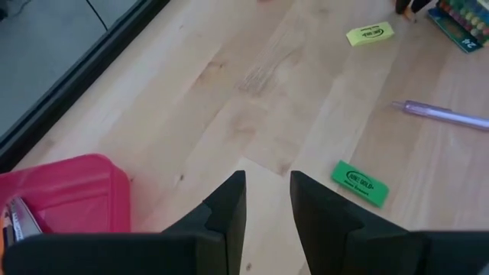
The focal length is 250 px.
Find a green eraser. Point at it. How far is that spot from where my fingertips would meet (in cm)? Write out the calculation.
Where the fingertips would meet: at (269, 183), depth ≈ 11.0 cm
Green eraser: at (359, 182), depth ≈ 21.8 cm
Forward = object depth − fingertip depth = 21.8 − 11.0 = 10.8 cm
Right of the fingertips ≈ 9.0 cm
Down from the fingertips ≈ 1.8 cm
Distance = √(forward² + right² + down²) = √(10.8² + 9.0² + 1.8²) = 14.2 cm
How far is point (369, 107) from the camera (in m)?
0.252
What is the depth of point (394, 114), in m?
0.247
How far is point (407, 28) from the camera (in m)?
0.289
